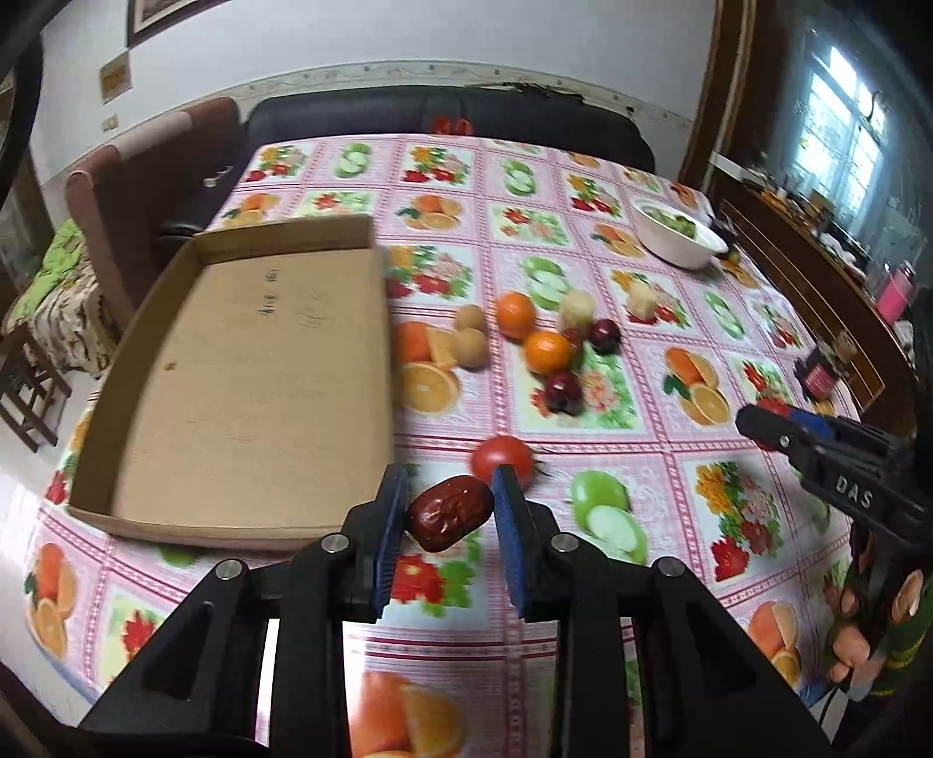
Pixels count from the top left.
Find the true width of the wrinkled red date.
1.9 cm
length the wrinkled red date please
3.0 cm
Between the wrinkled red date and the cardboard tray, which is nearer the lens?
the wrinkled red date
